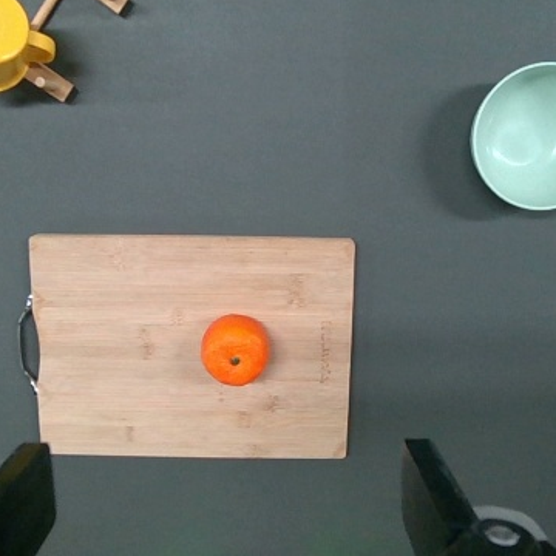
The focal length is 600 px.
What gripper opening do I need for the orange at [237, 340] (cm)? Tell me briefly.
I'd put it at 6.4 centimeters.
